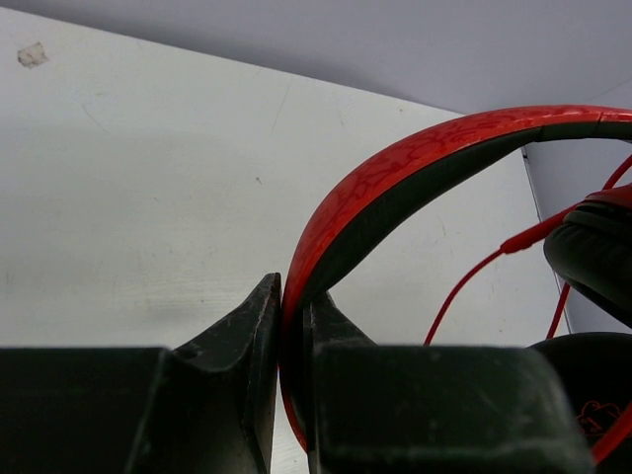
**The surface at (148, 115) is how far from the camera? Use a full sentence.**
The surface at (148, 115) lies at roughly 439 mm from the camera.

**Relative to the camera, is the black-and-red headband seen at (415, 158) nearer than the surface at (292, 197)?**
yes

**What's the range from the camera to the surface at (83, 153)? Use a full sentence.**
The surface at (83, 153) appears at a camera distance of 397 mm.

**What distance is the surface at (564, 343) from the camera at? Use a full sentence.**
In camera coordinates, the surface at (564, 343) has a depth of 166 mm.

**how far away is the black-and-red headband seen at (415, 158) from the surface at (564, 343)
Use a full sentence.**
The vector from the surface at (564, 343) to the black-and-red headband seen at (415, 158) has a length of 125 mm.

